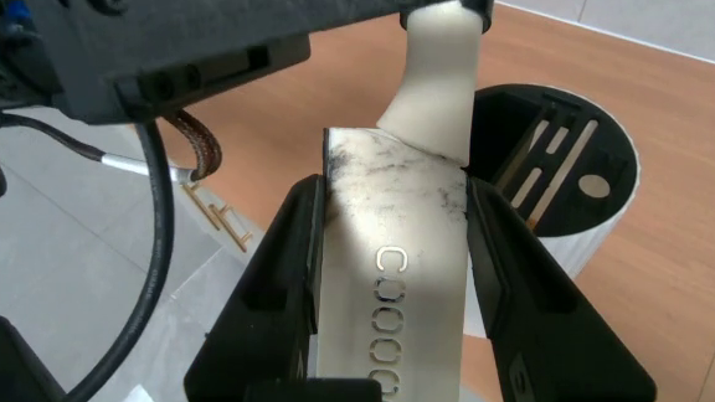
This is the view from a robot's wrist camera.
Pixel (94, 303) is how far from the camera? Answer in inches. About 43.8 inches.
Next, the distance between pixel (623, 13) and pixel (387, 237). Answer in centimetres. About 67.0 centimetres.
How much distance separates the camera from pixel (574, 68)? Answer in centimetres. About 62.2 centimetres.
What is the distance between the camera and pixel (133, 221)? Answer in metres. About 1.078 metres.
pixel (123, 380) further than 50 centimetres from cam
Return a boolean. True
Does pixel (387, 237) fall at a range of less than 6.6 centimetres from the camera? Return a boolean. False
